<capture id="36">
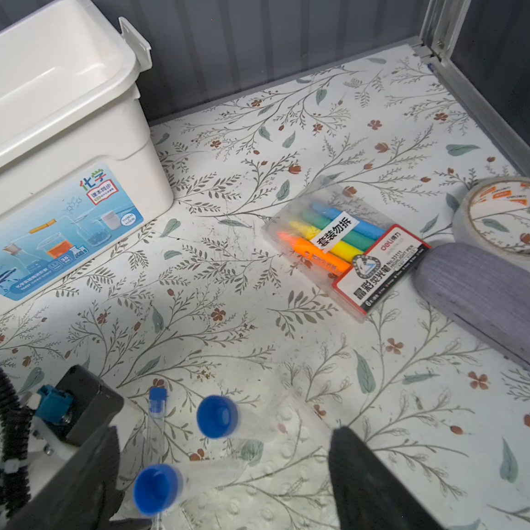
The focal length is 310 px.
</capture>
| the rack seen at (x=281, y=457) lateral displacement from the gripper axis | Right: 1.9 in |
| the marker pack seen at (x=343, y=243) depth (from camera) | 12.2 in |
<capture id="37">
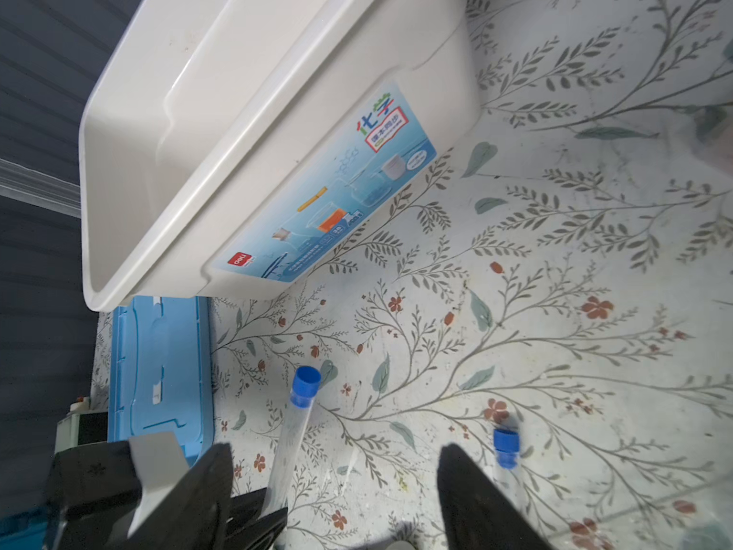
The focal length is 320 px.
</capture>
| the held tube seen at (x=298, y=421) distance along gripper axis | 2.9 in |
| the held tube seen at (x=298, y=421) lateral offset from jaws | Left: 0.8 in |
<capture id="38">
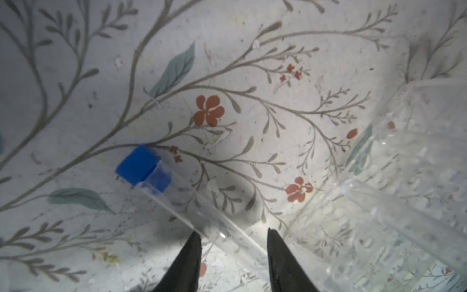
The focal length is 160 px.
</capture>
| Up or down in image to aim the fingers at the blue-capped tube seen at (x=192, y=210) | Up |
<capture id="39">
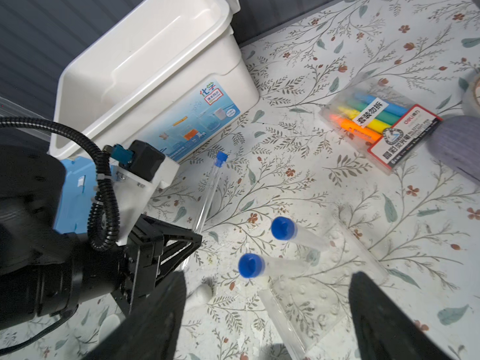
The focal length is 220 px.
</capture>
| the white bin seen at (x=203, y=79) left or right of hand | Left |
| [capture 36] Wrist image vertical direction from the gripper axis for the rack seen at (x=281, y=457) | Down |
